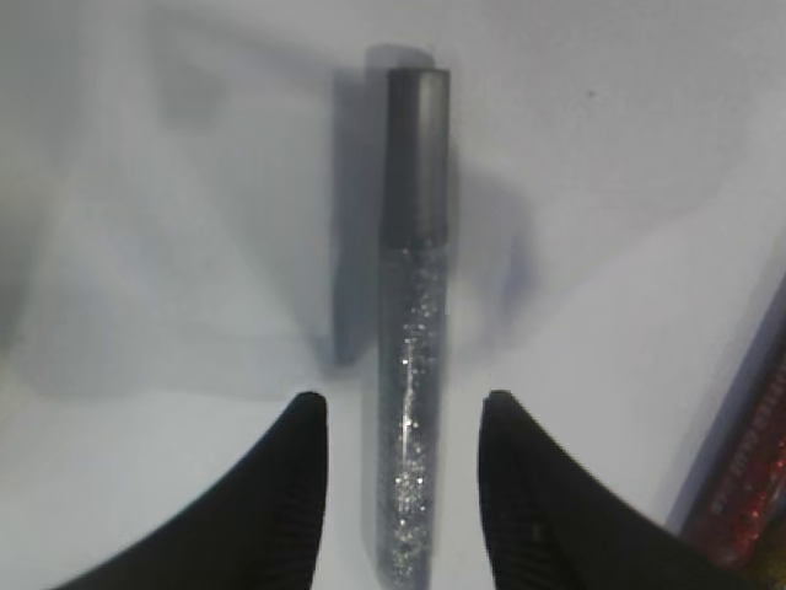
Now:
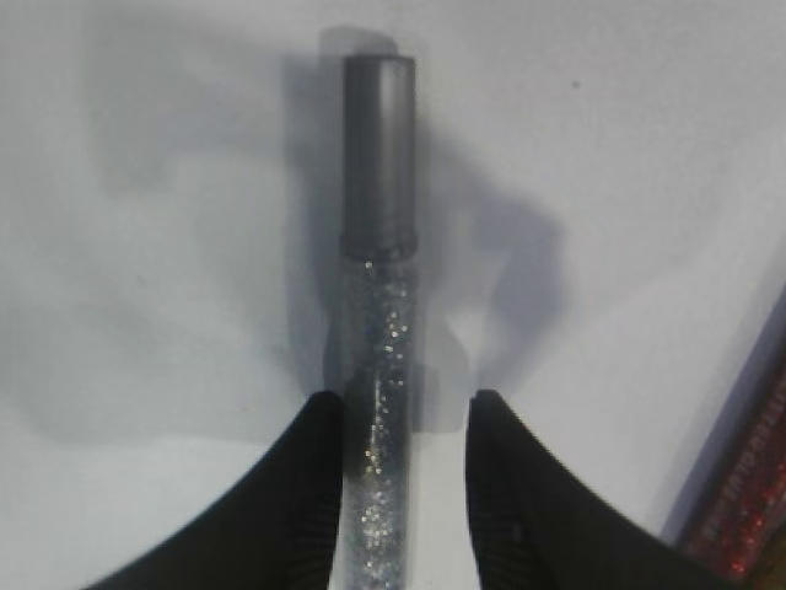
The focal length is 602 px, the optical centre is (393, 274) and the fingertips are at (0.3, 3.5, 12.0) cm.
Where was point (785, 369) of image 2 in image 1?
[783, 354]
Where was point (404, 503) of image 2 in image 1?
[433, 472]
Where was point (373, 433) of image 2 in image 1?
[406, 404]
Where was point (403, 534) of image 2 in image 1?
[431, 501]
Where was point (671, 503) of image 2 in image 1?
[680, 481]
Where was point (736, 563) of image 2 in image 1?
[742, 536]
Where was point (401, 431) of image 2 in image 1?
[432, 404]
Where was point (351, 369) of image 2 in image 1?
[387, 345]
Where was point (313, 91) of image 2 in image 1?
[360, 102]
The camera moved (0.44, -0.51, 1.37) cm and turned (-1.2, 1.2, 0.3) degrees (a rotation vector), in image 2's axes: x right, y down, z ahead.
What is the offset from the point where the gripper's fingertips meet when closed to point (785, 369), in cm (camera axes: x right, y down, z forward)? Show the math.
In image 1: (783, 354)
Lens distortion: small
With the camera's turn undone = (783, 354) rotated by (1.2, -1.2, -0.3) degrees = (765, 338)
Shift in y = 338 - 369 = -31 px
Pixels from centre = 338 - 274 = 64 px
Depth = (focal length * move down - pixels from centre * move ahead) / shift = (602 * (-0.51) - 64 * 1.37) / (-31) = (-307.02 - 87.68) / (-31) = -394.7 / (-31) = 12.7 cm
Right of the camera = (x - centre x) * depth / focal length = (785 - 393) * 12.7 / 602 = 8.3 cm
Down from the camera = (y - centre y) * depth / focal length = (369 - 274) * 12.7 / 602 = 2.0 cm
From the fingertips = (right, down, depth) - fingertips = (8.3, 2.0, 12.7) - (0.3, 3.5, 12.0) = (8.0, -1.5, 0.7) cm
Between the fingers? no
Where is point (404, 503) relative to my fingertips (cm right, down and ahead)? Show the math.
In image 1: (433, 472)
Lens distortion: small
With the camera's turn undone = (433, 472) rotated by (1.2, -1.2, -0.3) degrees = (421, 458)
Shift in y = 458 - 503 = -45 px
Pixels from centre = 458 - 274 = 184 px
Depth = (focal length * move down - pixels from centre * move ahead) / shift = (602 * (-0.51) - 184 * 1.37) / (-45) = (-307.02 - 252.08) / (-45) = -559.1 / (-45) = 12.4 cm
Right of the camera = (x - centre x) * depth / focal length = (404 - 393) * 12.4 / 602 = 0.2 cm
Down from the camera = (y - centre y) * depth / focal length = (503 - 274) * 12.4 / 602 = 4.7 cm
From the fingertips = (right, down, depth) - fingertips = (0.2, 4.7, 12.4) - (0.3, 3.5, 12.0) = (-0.1, 1.2, 0.4) cm
Between the fingers? maybe
